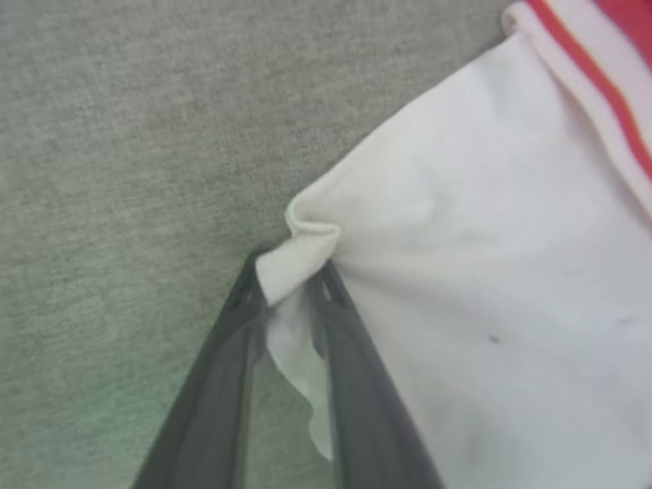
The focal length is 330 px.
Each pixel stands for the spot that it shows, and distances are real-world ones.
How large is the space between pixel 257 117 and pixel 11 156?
62 mm

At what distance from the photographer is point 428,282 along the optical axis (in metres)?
0.10

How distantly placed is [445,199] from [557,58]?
5.1 cm

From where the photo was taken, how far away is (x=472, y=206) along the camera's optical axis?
10.0cm

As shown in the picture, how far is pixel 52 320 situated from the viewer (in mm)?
81

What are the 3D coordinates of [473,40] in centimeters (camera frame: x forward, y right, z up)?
(9.0, 4.0, 5.6)

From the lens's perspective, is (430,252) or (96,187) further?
(430,252)

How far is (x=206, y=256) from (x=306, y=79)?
5.3 cm

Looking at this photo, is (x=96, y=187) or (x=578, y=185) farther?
(x=578, y=185)

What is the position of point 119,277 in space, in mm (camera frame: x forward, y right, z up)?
(82, -54, -9)

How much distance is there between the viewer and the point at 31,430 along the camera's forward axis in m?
0.09

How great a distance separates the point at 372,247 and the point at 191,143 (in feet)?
0.18

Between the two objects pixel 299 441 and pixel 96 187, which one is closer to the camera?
pixel 96 187

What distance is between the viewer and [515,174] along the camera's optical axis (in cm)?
10.2

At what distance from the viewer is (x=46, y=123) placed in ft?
0.24

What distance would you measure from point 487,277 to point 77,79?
12.3cm

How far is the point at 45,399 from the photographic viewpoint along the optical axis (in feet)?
0.28

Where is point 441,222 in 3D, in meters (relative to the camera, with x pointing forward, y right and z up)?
(0.098, 0.033, 0.007)

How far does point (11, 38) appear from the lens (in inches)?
2.77

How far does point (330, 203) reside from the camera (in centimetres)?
9.0
